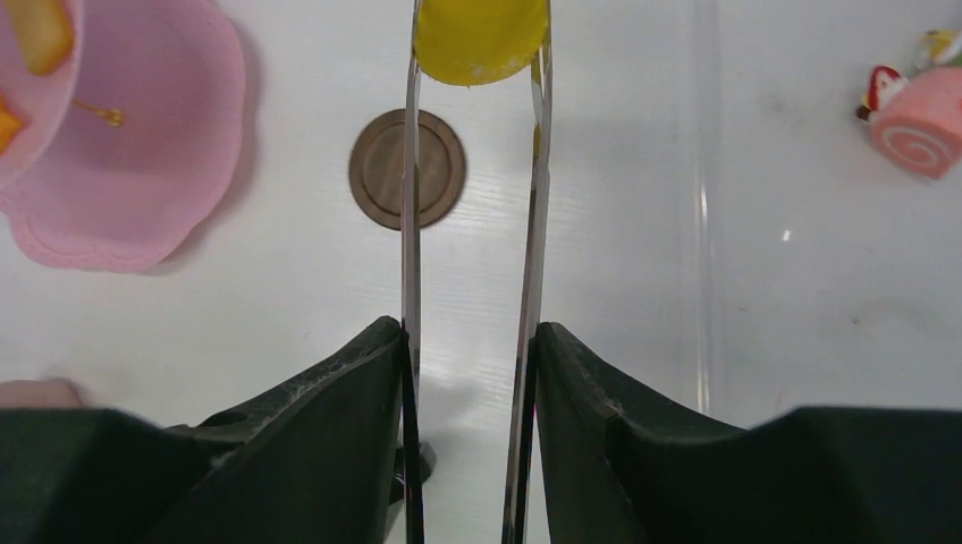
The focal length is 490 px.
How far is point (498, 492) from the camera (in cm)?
36.1
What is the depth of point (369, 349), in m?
0.114
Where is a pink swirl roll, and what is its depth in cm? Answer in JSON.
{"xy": [914, 125], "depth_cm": 27.1}
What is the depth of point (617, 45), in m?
0.338
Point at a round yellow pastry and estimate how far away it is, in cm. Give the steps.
Position in the image: (481, 40)
Opposite edges: (414, 43), (542, 43)
Span in pixels = 542 - 414 = 128 px
Actual span ≈ 3.9 cm
Distance = focal length × actual span / span in pixels = 490 × 3.9 / 128 = 14.9 cm
